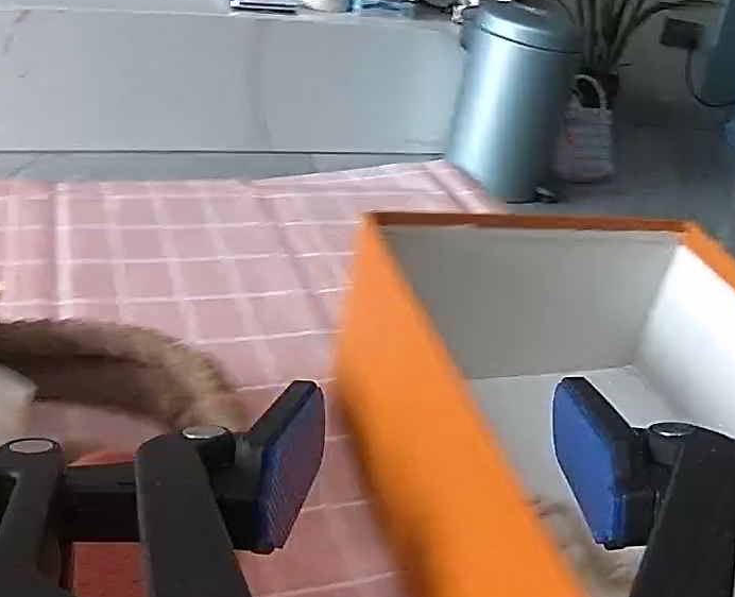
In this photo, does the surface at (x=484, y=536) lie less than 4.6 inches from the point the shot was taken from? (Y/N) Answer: N
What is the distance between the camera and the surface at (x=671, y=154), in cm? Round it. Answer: Roughly 215 centimeters
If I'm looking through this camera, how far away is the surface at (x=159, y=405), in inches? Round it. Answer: Roughly 15 inches
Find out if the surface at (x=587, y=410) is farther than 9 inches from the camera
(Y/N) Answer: N
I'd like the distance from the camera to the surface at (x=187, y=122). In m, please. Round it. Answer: Roughly 1.56 meters
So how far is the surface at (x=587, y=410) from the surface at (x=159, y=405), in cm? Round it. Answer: Roughly 29 centimeters
